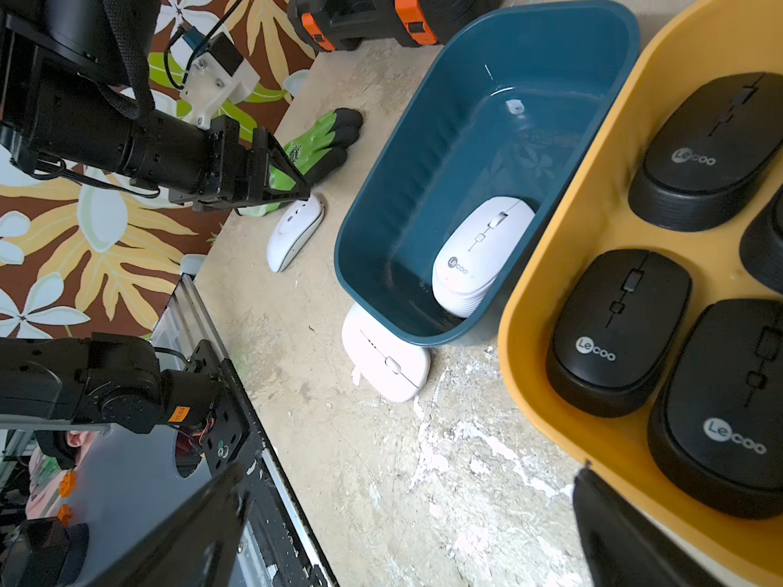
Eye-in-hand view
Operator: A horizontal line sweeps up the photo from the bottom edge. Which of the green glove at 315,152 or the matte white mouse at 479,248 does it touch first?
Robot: the matte white mouse
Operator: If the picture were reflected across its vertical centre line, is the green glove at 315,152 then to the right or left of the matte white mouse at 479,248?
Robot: right
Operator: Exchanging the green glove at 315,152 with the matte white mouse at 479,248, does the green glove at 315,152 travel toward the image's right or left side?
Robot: right
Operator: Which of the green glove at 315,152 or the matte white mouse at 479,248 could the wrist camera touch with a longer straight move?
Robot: the green glove
